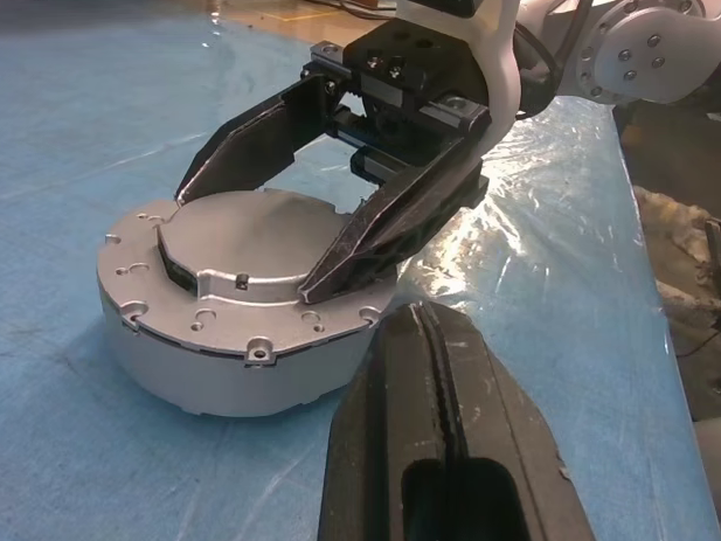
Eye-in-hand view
Pick the farther one: the spot at (125, 451) or the spot at (453, 71).
a: the spot at (125, 451)
b: the spot at (453, 71)
b
Say the depth of the spot at (589, 47).
a: 0.107 m
b: 0.201 m
b
Order the spot at (413, 393) and the motor housing at (226, 331) by distance to the camera: which is closest?
a: the motor housing at (226, 331)
b: the spot at (413, 393)
b
The spot at (589, 47) from the motor housing at (226, 331), distance?
a: 0.131 m
b: 0.196 m
b
For this image, determine the depth of the spot at (4, 278).
a: 0.106 m
b: 0.169 m
b
Report the depth value at the spot at (607, 63).
a: 0.392 m
b: 0.205 m
b
Distance, the spot at (4, 278) to the spot at (607, 63)?
a: 1.119 m
b: 2.310 m
c: 0.263 m
d: 0.542 m
c
